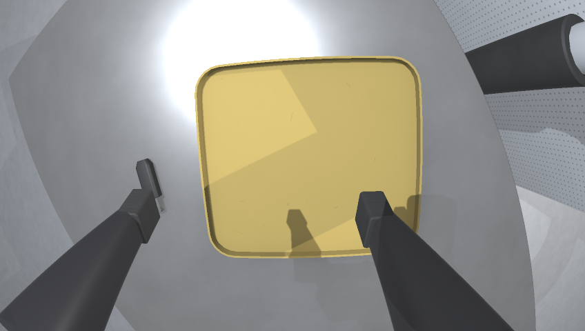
The plug at column 150, row 180 — depth, in centimetres? Answer in JSON.
Answer: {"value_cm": 25.1}
What is the distance between the camera and the tray at column 306, row 152, in centimetres? Answer in JSON.
Answer: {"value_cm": 24.5}
Quick sanity check: point column 266, row 327 more than 20 cm out from the camera? Answer in JSON.
Answer: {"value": true}
At what distance from the camera does point column 12, row 188 appear, in centimetres? Answer in JSON.
Answer: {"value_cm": 123.1}
